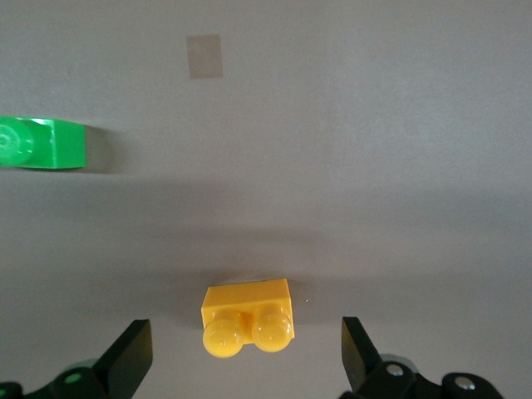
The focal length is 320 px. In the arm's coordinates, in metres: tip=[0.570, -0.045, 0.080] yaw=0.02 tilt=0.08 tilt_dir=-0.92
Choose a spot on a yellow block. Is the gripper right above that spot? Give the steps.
Yellow block: pixel (248, 315)
Where the gripper would land: (250, 266)
Error right in the image ≈ -0.001 m
Error up in the image ≈ -0.025 m
Image right, in the arm's axes = (cos(yaw), sin(yaw)) = (cos(0.02), sin(0.02)) = (1.000, 0.020)
Image up, in the arm's axes = (-sin(yaw), cos(yaw)) = (-0.020, 1.000)
Move = error right × image right + error up × image up = -0.001 × (1.000, 0.020) + (-0.025) × (-0.020, 1.000) = (-0.001, -0.025) m
New position = tip + move = (0.570, -0.045) + (-0.001, -0.025) = (0.569, -0.070) m
Length of the move = √((-0.001)² + (-0.025)²) = 0.025 m
Lined up (within 0.02 m)? 0.025 ≥ 0.02, so no
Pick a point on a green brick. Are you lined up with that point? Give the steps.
Green brick: pixel (41, 143)
Where the gripper would land: (250, 266)
Error right in the image ≈ -0.119 m
Error up in the image ≈ 0.094 m
Image right, in the arm's axes = (cos(yaw), sin(yaw)) = (cos(0.02), sin(0.02)) = (1.000, 0.020)
Image up, in the arm's axes = (-sin(yaw), cos(yaw)) = (-0.020, 1.000)
Move = error right × image right + error up × image up = -0.119 × (1.000, 0.020) + 0.094 × (-0.020, 1.000) = (-0.121, 0.092) m
New position = tip + move = (0.570, -0.045) + (-0.121, 0.092) = (0.449, 0.047) m
Length of the move = √((-0.121)² + 0.092²) = 0.152 m
Lined up (within 0.02 m)? 0.152 ≥ 0.02, so no
